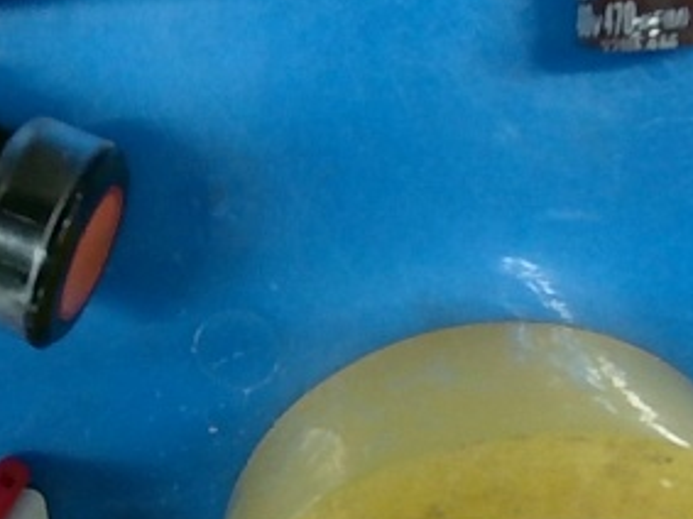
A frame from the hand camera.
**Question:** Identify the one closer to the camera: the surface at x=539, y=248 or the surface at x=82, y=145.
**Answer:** the surface at x=82, y=145

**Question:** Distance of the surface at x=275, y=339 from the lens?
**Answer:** approx. 18 centimeters

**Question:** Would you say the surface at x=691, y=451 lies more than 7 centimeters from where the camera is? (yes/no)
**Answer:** yes

